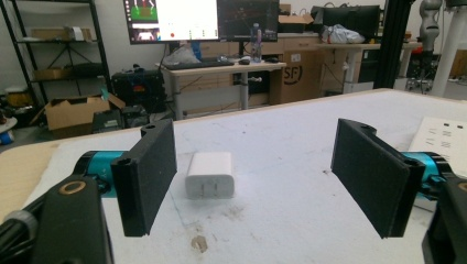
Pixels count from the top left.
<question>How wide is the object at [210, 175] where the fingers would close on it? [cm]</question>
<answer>Around 4.2 centimeters</answer>
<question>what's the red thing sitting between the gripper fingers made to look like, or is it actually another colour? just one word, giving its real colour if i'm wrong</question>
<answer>white</answer>
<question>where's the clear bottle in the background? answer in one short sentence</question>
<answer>it's standing on a table in front of a screen.</answer>
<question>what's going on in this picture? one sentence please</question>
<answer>a gripper with two black fingers is over a white tabletop with a small white block-like item on it, in a cluttered workshop with screens, boxes and shelves in the back.</answer>
